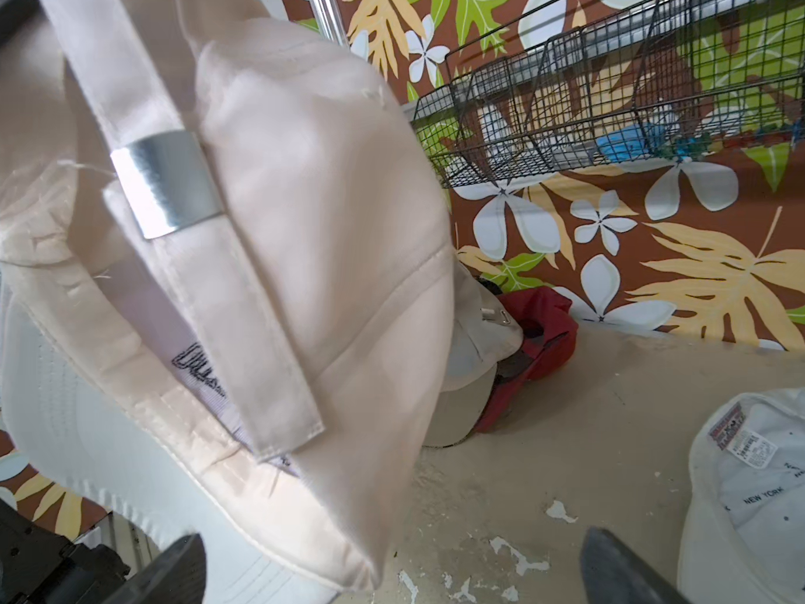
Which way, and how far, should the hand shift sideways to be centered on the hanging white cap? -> Seen from the wrist camera, the hanging white cap is offset from the fingertips by 2.6cm left.
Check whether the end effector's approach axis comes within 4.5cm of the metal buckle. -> no
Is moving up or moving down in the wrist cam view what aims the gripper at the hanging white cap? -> In the wrist camera frame, the gripper points at the hanging white cap by going up.
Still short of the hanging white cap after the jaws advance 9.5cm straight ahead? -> no
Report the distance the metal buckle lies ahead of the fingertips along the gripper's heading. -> The remaining forward travel before the fingers are even with the metal buckle is 4.8cm.
